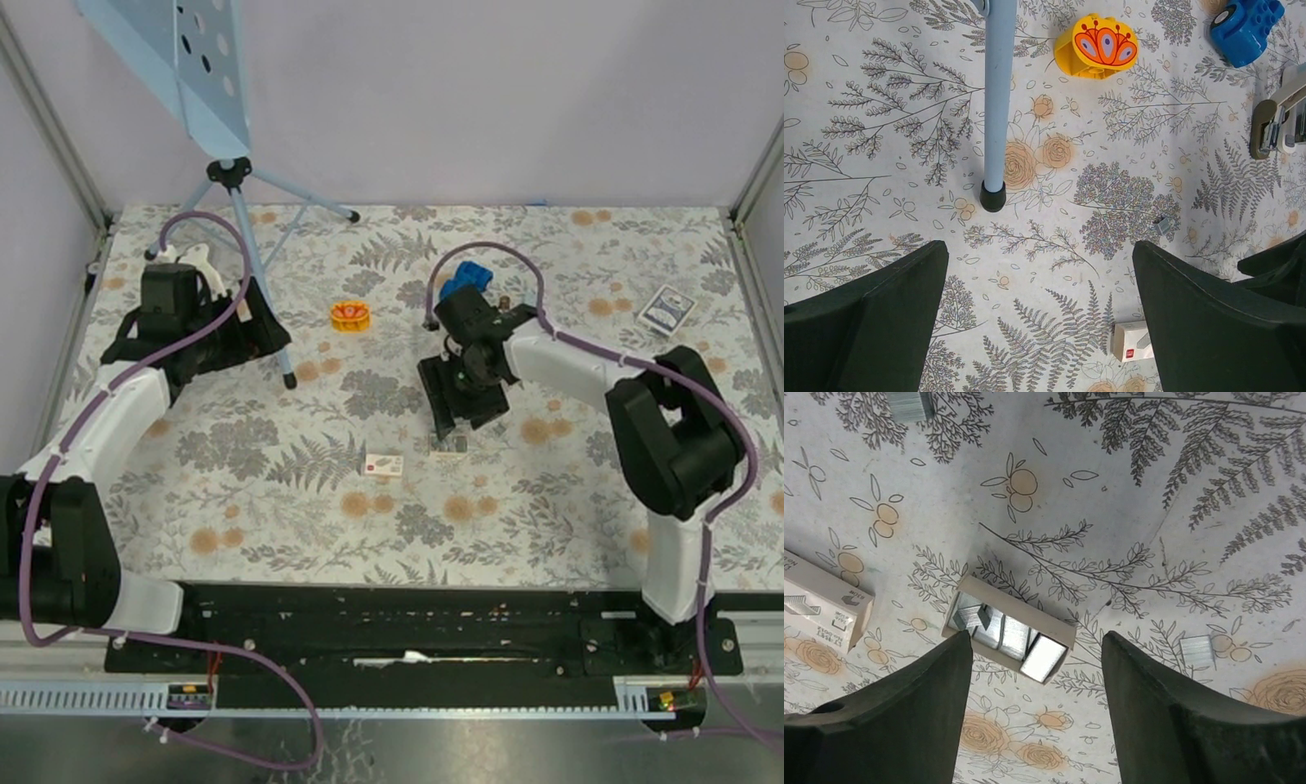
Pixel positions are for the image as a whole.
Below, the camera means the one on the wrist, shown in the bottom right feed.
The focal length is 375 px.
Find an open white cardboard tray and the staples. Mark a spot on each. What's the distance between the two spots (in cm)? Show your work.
Open white cardboard tray: pixel (1009, 630), depth ≈ 16.5 cm
Staples: pixel (1197, 651), depth ≈ 16.2 cm
Gap in the image plane ≈ 8.3 cm
Depth gap = 16.5 - 16.2 = 0.3 cm
Total distance = sqrt(gap in the image plane^2 + depth gap^2) = sqrt(8.3^2 + 0.3^2) = 8.3 cm
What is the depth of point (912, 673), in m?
0.098
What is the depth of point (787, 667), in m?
0.234
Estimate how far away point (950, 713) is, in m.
0.111
